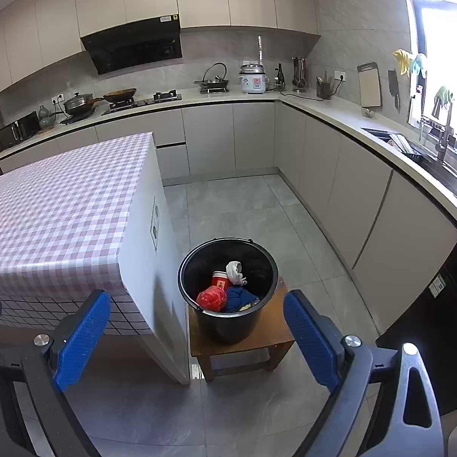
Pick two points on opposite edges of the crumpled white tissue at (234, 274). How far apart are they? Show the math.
Real size ≈ 6.9 cm
Endpoints: (231, 261), (238, 285)
Size in pixels = √((238 - 231)² + (285 - 261)²) = 25 px
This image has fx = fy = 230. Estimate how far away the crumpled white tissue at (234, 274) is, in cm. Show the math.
Depth = focal length · real size / size in pixels = 230 · 6.9 / 25 = 63.5 cm
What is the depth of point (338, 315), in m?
1.030
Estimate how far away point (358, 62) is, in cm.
111.3
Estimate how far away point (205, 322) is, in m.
0.566
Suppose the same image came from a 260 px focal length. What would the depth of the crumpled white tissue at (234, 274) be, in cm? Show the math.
Depth = focal length · real size / size in pixels = 260 · 6.9 / 25 = 71.8 cm
